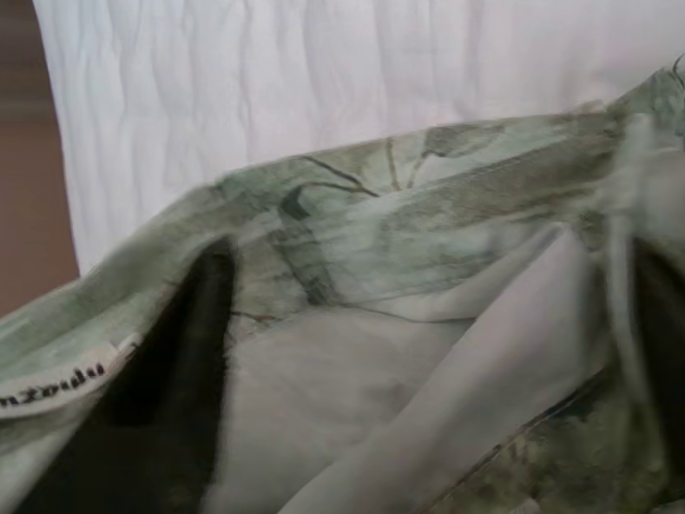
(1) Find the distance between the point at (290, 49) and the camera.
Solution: Approximately 32.3cm.
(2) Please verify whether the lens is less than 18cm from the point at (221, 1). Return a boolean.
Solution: False
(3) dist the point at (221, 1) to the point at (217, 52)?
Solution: Approximately 3.2cm.
